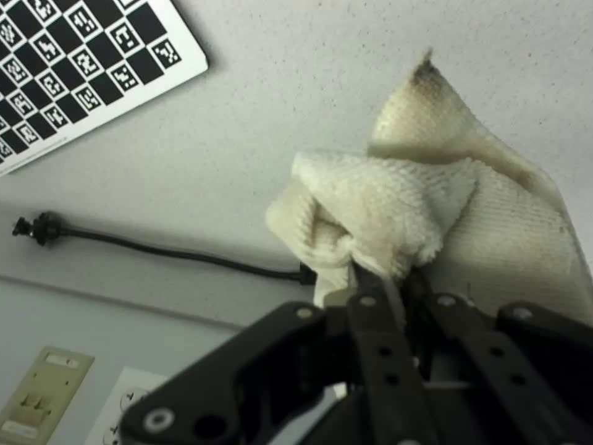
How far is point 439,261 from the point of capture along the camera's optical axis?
15.9 centimetres

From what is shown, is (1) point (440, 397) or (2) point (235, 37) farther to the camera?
(2) point (235, 37)

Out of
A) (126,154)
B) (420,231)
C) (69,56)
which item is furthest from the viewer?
(126,154)

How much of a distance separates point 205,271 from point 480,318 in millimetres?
586

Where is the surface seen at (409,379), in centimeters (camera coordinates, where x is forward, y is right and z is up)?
(8.9, 2.2, -3.1)

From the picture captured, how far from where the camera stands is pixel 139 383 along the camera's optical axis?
0.556m

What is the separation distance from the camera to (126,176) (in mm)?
605

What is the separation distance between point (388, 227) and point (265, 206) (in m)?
0.445

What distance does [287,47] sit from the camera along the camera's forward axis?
0.428 metres

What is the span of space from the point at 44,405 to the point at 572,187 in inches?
25.02

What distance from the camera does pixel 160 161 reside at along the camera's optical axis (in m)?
0.572

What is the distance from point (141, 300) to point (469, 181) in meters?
0.574

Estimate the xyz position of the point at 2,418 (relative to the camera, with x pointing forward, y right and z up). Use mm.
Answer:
(528, -343, -228)

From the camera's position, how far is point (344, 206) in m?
0.150

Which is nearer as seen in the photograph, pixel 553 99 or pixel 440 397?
pixel 440 397

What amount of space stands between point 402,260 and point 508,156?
0.187 feet

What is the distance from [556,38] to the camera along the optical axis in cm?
36.9

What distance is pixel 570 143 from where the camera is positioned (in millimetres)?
428

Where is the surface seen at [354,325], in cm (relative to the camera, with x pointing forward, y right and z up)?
(11.4, 1.4, -2.6)

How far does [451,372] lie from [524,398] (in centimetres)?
2.5

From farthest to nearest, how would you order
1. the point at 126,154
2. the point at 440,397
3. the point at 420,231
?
the point at 126,154 → the point at 420,231 → the point at 440,397

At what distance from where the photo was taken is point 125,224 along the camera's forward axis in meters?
0.680

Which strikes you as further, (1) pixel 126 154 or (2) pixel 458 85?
(1) pixel 126 154
